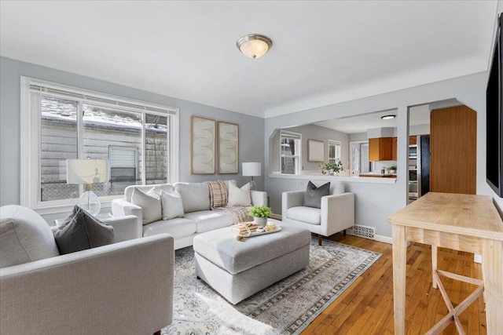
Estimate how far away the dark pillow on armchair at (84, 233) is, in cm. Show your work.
Opposite edges: (54, 240), (112, 227)
Physical span: about 34.1 cm
Span in pixels = sqrt((112 - 54)^2 + (240 - 227)^2) = 59 px
Focal length: about 230 px
Distance from the camera = focal length * physical span / span in pixels = 230 * 34.1 / 59 = 132.9 cm
